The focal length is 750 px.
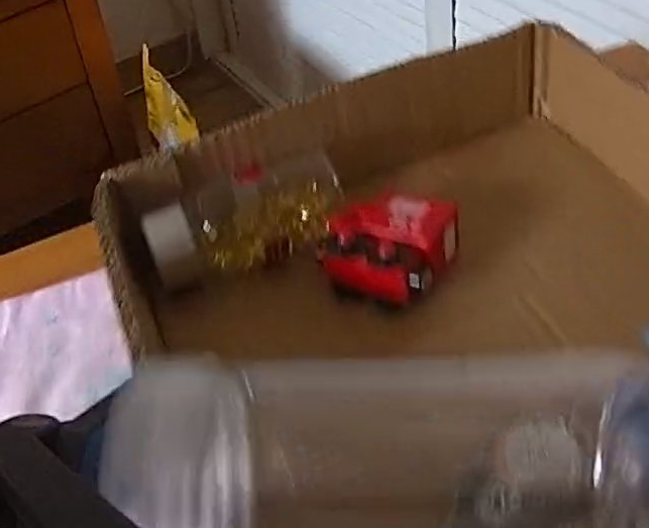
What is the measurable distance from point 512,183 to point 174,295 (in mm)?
183

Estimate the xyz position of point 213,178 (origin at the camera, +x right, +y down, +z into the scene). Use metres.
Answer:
(-0.053, -0.040, 0.356)

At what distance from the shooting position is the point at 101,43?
1074 mm

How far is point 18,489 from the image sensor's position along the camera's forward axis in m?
0.082

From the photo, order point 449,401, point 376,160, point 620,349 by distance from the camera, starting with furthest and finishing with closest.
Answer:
point 376,160 > point 620,349 > point 449,401

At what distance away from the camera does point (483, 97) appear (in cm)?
40.2

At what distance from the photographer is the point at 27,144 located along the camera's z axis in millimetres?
1099

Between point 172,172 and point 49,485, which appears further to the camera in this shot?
point 172,172

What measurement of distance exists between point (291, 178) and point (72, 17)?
2.706 ft

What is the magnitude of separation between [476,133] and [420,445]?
0.309 metres

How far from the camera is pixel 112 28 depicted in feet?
4.835

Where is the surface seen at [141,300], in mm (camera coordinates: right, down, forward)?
(-79, 16, 318)

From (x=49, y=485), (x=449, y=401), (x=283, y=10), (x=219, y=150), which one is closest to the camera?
(x=49, y=485)

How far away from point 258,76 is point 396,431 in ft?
4.790

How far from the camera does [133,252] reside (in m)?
0.344

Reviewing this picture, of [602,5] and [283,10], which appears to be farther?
[283,10]

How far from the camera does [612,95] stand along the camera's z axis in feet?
1.154

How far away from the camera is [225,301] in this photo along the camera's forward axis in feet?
1.166

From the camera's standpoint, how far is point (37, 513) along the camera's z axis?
0.077m

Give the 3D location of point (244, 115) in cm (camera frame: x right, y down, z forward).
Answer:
(-16.0, -29.0, 146.0)

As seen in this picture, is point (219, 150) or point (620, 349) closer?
point (620, 349)

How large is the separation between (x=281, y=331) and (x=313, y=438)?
0.199 m

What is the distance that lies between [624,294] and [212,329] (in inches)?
7.44
